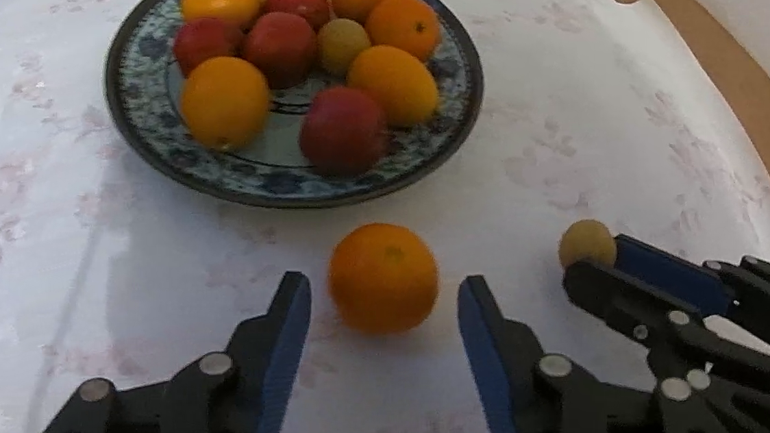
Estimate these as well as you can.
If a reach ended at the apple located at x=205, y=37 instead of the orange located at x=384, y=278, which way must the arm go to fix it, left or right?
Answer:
right
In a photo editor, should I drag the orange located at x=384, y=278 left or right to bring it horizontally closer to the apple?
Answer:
left
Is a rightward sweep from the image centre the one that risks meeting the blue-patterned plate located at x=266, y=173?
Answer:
no
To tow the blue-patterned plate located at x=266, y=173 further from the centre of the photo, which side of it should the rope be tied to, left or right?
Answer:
left
